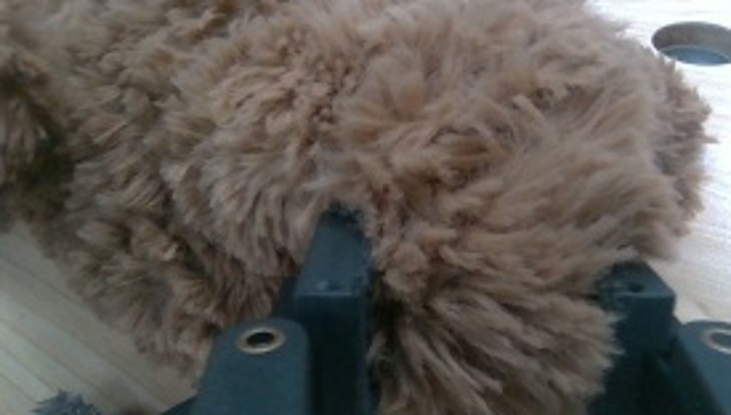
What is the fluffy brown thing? It looks like a plush toy, though only part of its furry body is in view.
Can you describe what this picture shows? A close-up of something covered in fluffy brown fur, probably a plush toy, lies on a pale wooden surface with the dark jaws of a gripper around part of it.
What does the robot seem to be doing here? It seems to be gripping, or about to grip, part of a soft furry object.
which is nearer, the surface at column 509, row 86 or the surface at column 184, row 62 the surface at column 509, row 86
